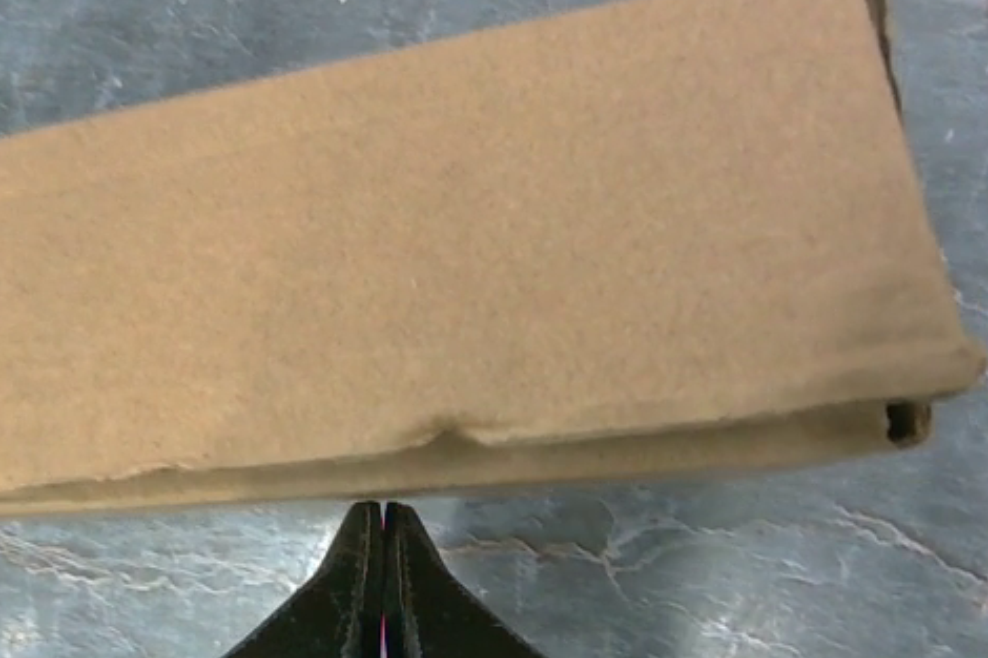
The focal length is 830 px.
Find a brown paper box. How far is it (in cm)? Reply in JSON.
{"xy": [614, 240], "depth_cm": 8.1}
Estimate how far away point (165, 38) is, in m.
0.213
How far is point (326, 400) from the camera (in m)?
0.084
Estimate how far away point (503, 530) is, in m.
0.176
